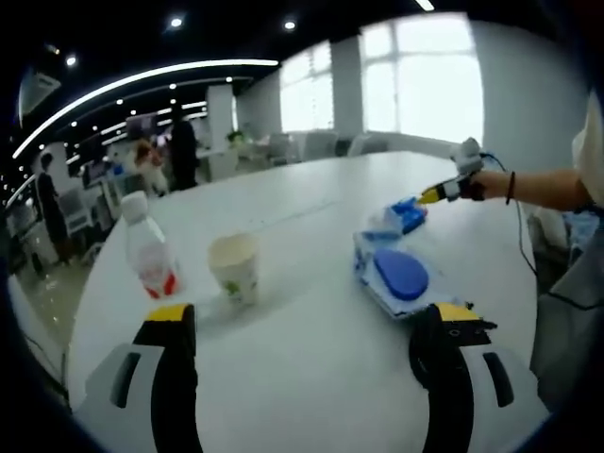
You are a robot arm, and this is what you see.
(1) How far back is the white bench seen at x=311, y=203 relative to the red label seen at x=169, y=284, as seen by the camera?
1. 721mm 2. 1302mm 3. 2353mm 4. 399mm
Solution: 4.
(2) Give the depth of the pale paper cup seen at x=235, y=268 relative to the camera.
1. 206mm 2. 106mm 3. 397mm 4. 55mm
Solution: 1.
(3) Is the blue oval lid seen at x=396, y=276 more in the foreground than the spot at pixel x=304, y=195?
1. No 2. Yes
Solution: 2.
(4) Estimate how far from the lens the blue plastic packet seen at x=403, y=216 is.
1. 428mm 2. 214mm
Solution: 1.
(5) What's the additional depth of the spot at pixel x=419, y=137 compared with the spot at pixel x=459, y=210?
1. 323mm 2. 147mm 3. 707mm 4. 1550mm
Solution: 4.
(6) Determine the additional camera distance of the spot at pixel x=321, y=161 over the spot at pixel x=211, y=345.
1. 628mm 2. 1017mm
Solution: 2.
(7) How far is the spot at pixel x=320, y=114 located from the red label seen at x=169, y=284?
1. 884mm 2. 3681mm 3. 433mm 4. 1804mm
Solution: 2.
(8) How far off is the spot at pixel x=294, y=337 from whoever took this picture?
1. 376mm 2. 699mm 3. 202mm 4. 1301mm
Solution: 3.
